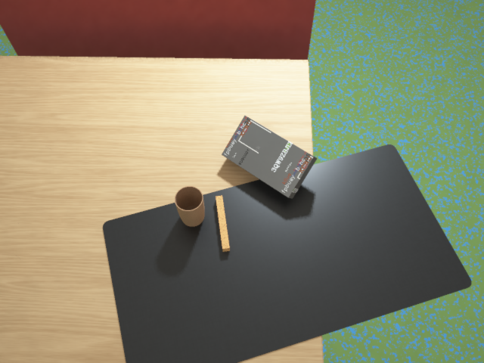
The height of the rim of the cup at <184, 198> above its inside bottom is 67 mm.
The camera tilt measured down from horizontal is 59 degrees.
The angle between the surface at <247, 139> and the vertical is 58 degrees.
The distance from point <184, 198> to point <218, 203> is 65 mm.
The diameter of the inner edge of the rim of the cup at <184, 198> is 47 mm.
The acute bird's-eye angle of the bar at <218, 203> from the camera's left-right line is 82 degrees.
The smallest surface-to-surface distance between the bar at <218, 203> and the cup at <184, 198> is 24 mm.
